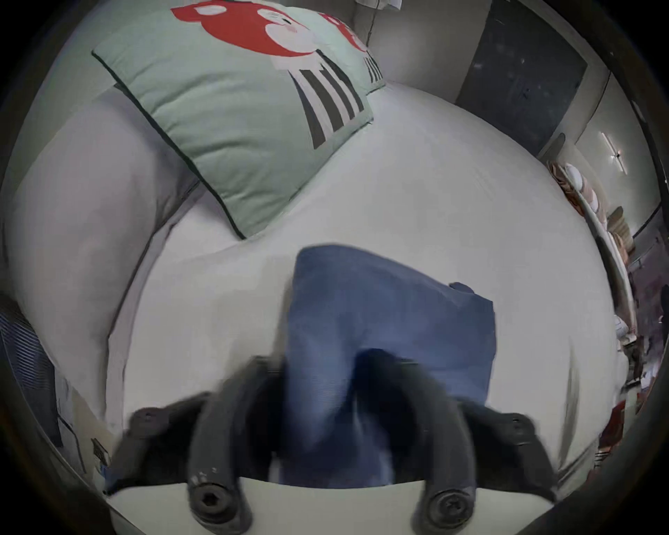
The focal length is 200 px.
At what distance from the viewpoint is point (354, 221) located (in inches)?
9.33

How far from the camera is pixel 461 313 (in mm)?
177

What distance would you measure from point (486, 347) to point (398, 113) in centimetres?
61.1

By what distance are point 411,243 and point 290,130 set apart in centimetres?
20.0

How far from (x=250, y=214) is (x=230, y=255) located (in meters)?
0.051

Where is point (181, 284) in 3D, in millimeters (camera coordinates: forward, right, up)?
(181, -174, -20)

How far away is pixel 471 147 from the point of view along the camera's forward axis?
1.368ft

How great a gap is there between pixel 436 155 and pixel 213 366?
511 millimetres

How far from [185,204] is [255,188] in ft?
0.396

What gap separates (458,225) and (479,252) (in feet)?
0.164

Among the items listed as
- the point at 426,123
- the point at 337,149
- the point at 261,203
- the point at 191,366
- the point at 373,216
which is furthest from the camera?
the point at 426,123

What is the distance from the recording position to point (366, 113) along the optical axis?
12.72 inches

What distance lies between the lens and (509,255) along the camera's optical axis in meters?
0.242

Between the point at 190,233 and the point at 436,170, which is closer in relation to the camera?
the point at 190,233

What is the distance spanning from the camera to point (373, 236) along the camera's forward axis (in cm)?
23.0

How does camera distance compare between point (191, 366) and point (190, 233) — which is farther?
point (190, 233)

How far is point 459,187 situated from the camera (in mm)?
300

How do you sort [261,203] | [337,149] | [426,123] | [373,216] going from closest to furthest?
[261,203]
[373,216]
[337,149]
[426,123]

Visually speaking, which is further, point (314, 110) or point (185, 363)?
point (314, 110)

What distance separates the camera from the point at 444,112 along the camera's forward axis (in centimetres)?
55.6

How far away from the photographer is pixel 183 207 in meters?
0.213

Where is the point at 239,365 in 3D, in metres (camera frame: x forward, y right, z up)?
(0.154, -0.087, -0.090)

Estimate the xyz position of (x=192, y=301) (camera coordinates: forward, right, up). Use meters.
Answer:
(0.175, -0.152, -0.036)
